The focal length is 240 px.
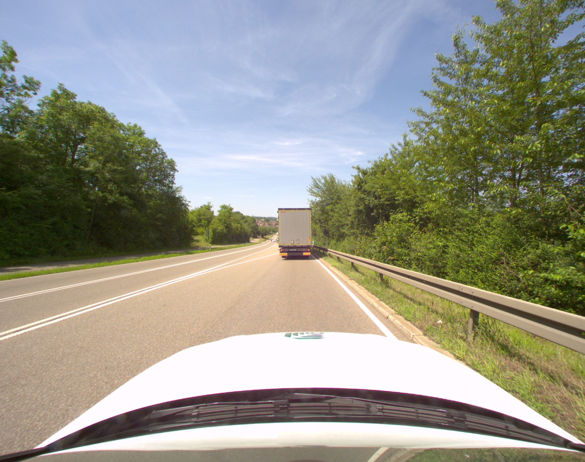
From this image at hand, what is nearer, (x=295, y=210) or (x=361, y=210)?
(x=361, y=210)

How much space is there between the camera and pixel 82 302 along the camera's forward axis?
6338 mm

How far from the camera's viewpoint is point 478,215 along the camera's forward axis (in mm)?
6631

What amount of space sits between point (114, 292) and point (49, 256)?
60.7ft

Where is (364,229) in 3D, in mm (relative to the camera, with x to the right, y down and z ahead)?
(5362, -95, 17896)

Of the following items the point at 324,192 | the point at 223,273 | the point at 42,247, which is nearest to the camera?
the point at 223,273

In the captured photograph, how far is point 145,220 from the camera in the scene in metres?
34.5

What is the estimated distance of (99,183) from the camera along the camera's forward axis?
24673mm

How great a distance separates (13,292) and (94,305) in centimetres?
426

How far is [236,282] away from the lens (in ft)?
28.7

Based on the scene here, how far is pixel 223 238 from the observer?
246 ft

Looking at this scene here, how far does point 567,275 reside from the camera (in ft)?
12.5

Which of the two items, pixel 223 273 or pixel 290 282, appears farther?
pixel 223 273

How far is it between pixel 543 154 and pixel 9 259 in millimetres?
27225

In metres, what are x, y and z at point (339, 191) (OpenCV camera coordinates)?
(5.97, -4.93, 30.86)

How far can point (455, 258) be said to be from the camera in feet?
22.4

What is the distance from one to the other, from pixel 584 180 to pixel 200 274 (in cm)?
1204

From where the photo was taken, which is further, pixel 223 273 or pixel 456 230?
pixel 223 273

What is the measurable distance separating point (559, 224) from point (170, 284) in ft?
34.8

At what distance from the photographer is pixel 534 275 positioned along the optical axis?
4.24 meters

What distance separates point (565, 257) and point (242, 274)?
9805mm

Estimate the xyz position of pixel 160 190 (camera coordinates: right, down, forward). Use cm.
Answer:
(-2198, -666, 4187)

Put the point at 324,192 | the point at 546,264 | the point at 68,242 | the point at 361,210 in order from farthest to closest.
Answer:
the point at 324,192
the point at 68,242
the point at 361,210
the point at 546,264
